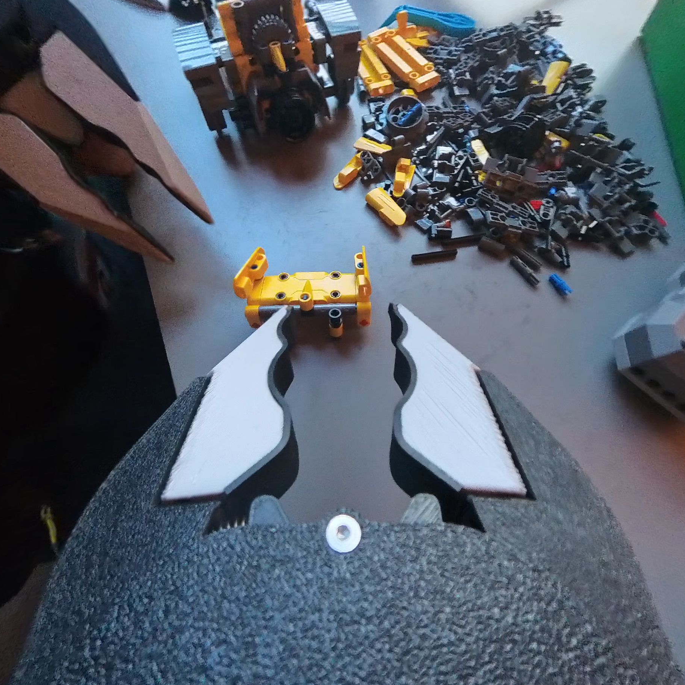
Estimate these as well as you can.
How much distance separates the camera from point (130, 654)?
4.0cm

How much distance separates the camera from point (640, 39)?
29.8cm

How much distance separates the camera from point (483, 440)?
7.3cm

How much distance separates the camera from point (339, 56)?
23.4cm

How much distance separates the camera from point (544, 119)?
23.5cm

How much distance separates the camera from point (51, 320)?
24.2cm

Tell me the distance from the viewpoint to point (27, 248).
22.2cm

